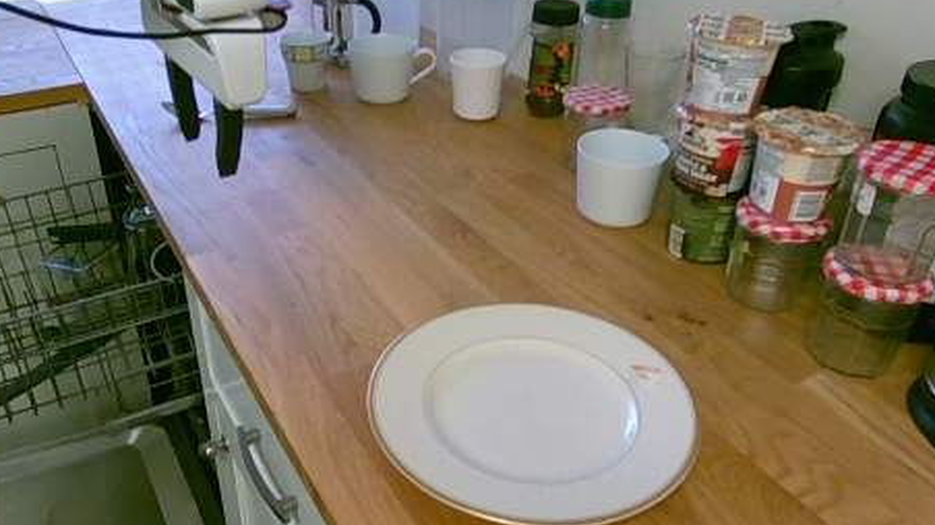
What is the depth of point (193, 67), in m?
0.725
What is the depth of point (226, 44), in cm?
65.4
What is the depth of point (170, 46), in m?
0.756
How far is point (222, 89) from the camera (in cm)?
68.5
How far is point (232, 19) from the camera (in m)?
0.659
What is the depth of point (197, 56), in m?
0.709
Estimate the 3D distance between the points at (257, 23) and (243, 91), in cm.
5.8
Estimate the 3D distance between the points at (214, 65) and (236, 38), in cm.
3.9
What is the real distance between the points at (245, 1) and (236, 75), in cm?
6.1
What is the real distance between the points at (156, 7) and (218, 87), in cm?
14.0
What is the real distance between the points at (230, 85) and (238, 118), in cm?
7.2
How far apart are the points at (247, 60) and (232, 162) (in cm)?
13.2
